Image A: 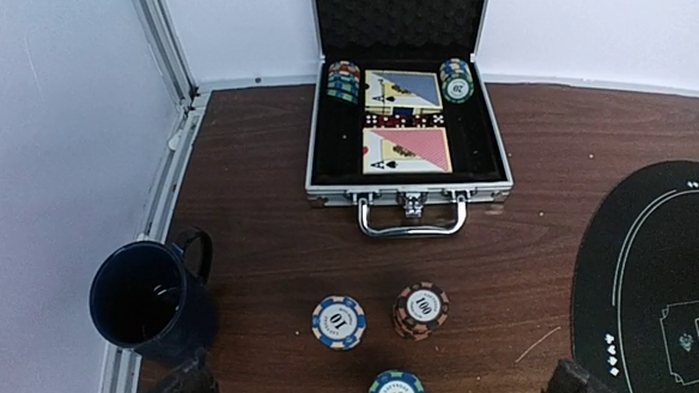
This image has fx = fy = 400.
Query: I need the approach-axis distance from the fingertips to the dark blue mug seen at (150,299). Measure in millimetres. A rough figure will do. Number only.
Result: 184
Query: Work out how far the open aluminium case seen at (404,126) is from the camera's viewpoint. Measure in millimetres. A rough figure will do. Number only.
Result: 448
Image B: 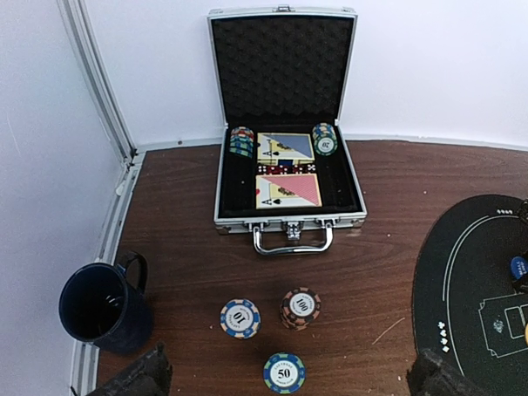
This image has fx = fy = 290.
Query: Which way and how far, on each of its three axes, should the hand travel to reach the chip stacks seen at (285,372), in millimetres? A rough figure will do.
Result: left 3, down 154 and forward 108
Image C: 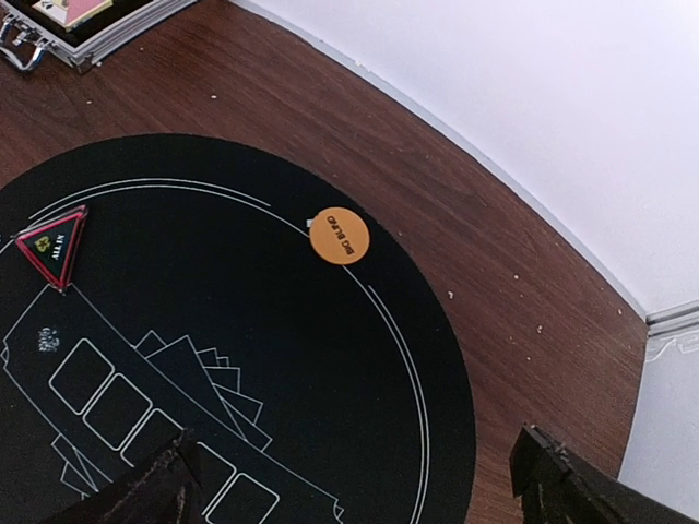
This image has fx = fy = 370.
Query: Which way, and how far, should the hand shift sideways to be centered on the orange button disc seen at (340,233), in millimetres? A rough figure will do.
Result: left 14
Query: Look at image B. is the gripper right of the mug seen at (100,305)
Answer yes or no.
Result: yes
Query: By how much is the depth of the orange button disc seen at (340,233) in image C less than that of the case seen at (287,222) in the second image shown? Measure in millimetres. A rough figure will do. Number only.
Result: 89
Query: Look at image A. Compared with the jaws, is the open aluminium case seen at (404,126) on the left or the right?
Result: right
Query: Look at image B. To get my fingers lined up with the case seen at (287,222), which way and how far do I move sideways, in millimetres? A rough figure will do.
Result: left 2
